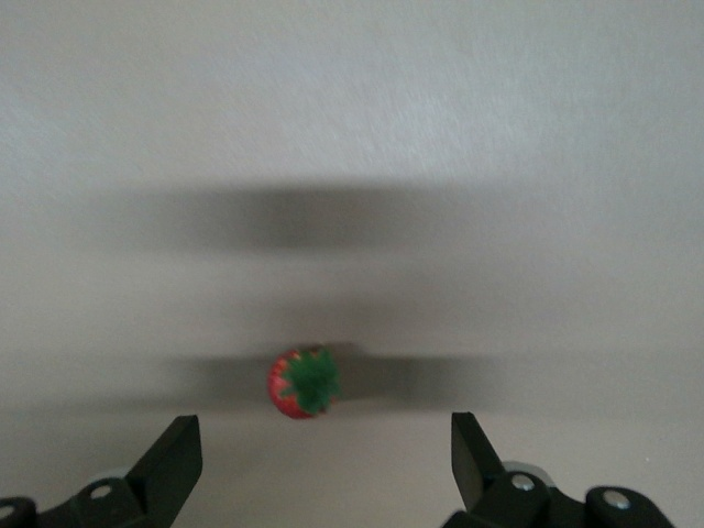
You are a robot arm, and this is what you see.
From the image, the width of the strawberry is estimated at 3.2cm.
